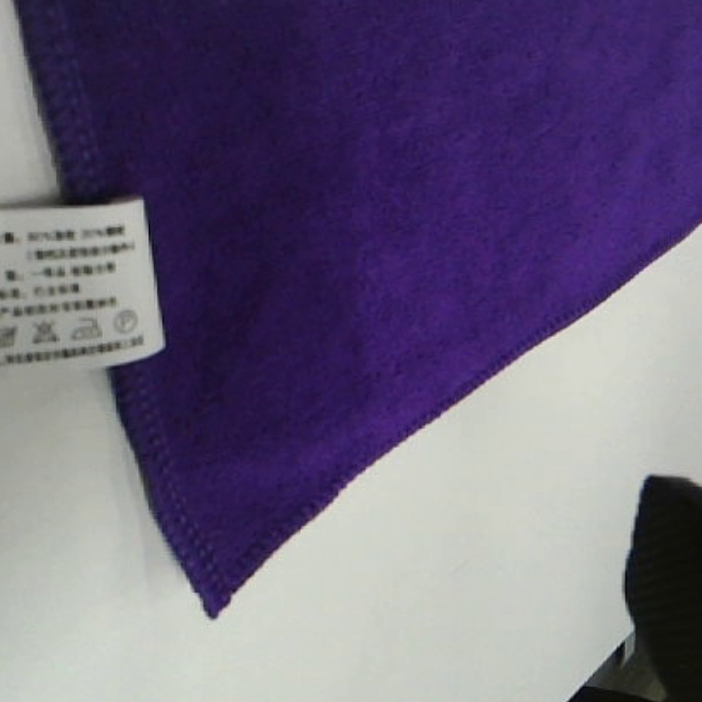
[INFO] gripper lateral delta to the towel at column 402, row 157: Right by 2.3 centimeters
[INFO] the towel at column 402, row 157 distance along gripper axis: 7.3 centimeters
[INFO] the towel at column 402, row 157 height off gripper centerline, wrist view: Up by 4.1 centimeters
